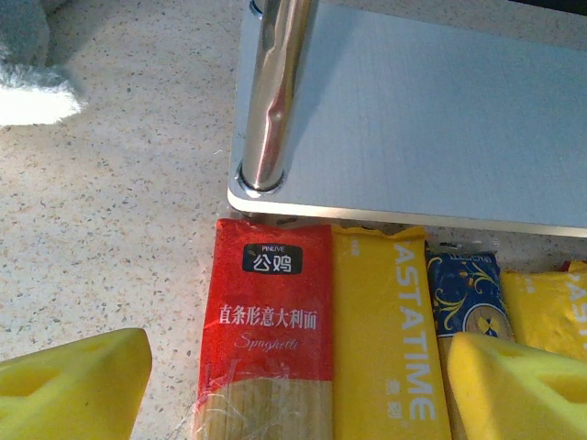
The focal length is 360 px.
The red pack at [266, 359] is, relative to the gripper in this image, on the left.
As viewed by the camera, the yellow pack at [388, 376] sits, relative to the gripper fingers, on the right.
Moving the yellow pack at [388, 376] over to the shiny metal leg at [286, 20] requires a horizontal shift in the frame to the left.
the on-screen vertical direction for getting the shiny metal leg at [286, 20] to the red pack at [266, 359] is down
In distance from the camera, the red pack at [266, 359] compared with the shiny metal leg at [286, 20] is farther.
